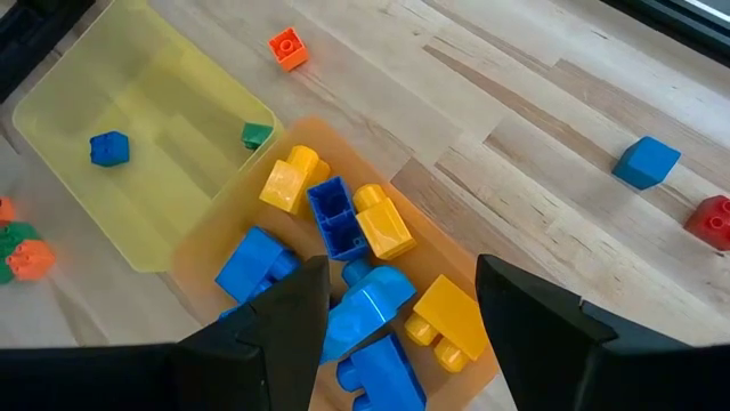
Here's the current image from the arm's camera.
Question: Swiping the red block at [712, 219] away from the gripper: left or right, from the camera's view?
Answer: right

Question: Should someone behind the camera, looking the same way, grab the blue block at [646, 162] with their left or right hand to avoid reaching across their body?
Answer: right

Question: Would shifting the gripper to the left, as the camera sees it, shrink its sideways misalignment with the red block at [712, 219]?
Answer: no

